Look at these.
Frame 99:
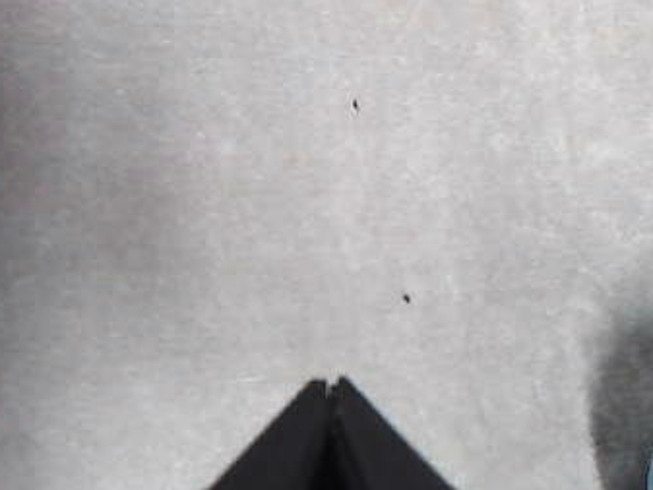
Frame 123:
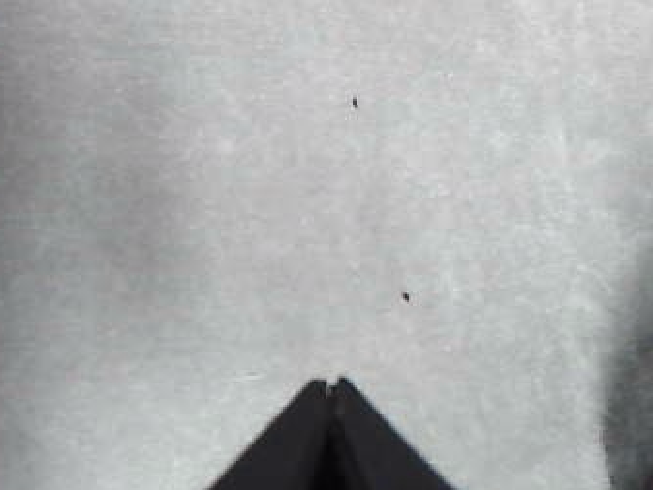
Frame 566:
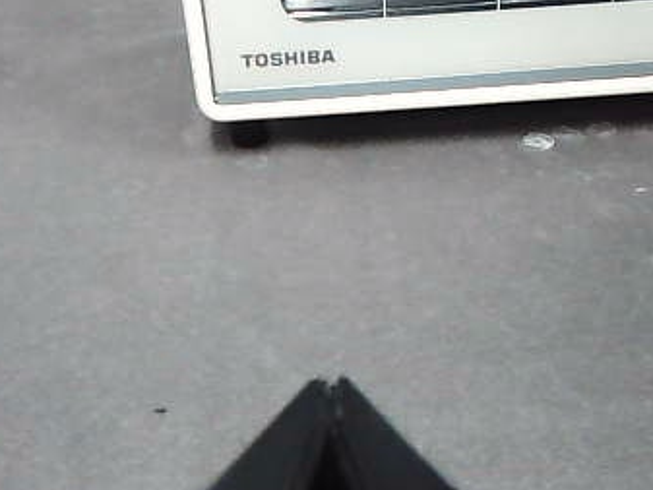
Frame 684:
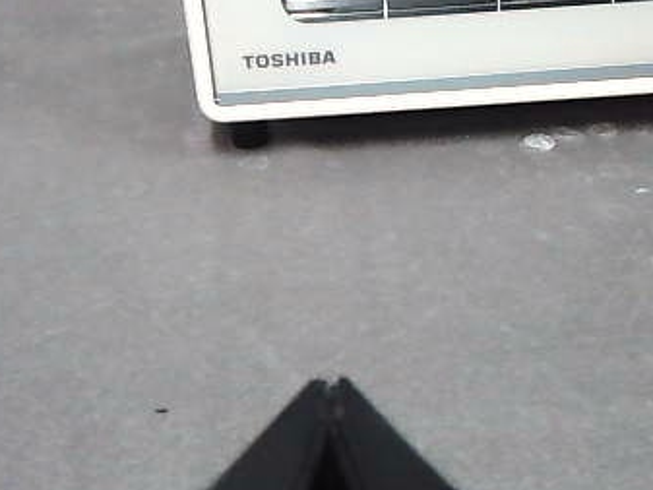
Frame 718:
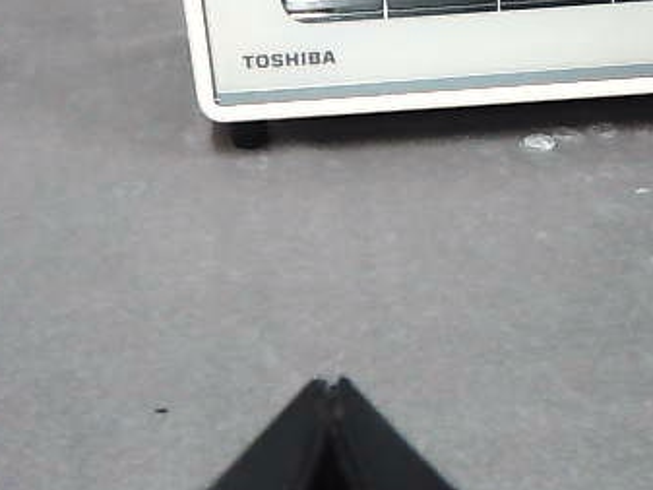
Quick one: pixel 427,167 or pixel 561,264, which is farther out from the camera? Pixel 427,167.
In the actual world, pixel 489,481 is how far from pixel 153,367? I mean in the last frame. 121 mm.
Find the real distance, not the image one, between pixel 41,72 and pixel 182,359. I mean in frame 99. 100 mm.
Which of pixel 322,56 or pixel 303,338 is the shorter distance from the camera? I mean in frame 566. Pixel 303,338.
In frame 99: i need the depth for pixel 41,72 276 mm.
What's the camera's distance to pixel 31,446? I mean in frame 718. 280 mm.
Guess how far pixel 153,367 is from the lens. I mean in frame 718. 308 mm.
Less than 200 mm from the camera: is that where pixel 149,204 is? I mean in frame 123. Nope.
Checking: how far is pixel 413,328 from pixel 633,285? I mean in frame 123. 106 mm.
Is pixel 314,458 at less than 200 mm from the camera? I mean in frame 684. Yep.
